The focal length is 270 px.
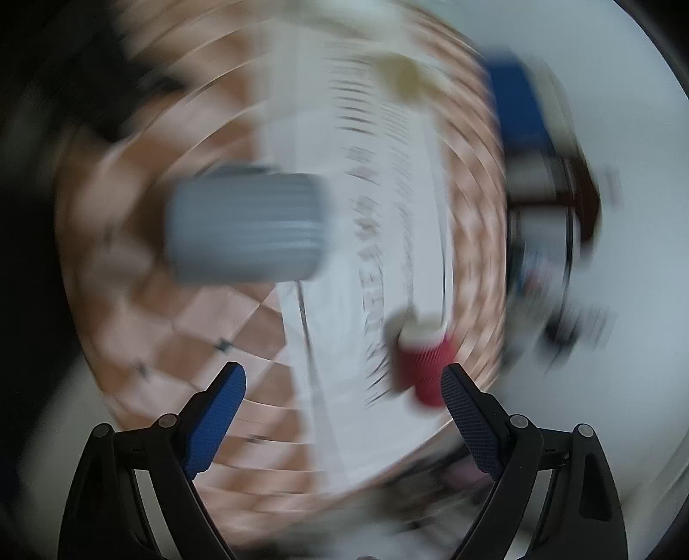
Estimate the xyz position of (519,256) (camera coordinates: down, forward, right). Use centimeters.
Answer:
(-26.7, 162.7, 129.7)

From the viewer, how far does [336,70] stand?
0.682 feet

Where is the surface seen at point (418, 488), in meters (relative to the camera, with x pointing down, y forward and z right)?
(1.666, 1.743, 0.644)

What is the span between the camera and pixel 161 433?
0.197 ft

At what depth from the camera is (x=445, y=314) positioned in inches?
14.30

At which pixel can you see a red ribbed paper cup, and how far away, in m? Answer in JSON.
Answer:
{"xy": [426, 366], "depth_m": 0.309}

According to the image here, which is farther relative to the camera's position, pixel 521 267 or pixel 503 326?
pixel 521 267

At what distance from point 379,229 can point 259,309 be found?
0.483ft

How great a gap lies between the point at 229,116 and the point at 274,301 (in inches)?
6.72

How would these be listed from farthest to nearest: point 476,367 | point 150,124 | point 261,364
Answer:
point 476,367 → point 261,364 → point 150,124

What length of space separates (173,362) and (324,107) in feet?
0.899

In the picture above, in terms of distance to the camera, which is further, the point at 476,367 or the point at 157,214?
the point at 476,367

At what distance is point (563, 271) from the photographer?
4.703ft

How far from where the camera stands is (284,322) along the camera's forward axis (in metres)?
0.240

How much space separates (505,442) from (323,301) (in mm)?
211

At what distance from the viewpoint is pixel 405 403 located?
359mm

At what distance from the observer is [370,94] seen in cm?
23.4

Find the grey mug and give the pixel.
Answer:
(245, 228)

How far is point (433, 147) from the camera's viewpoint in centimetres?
29.4
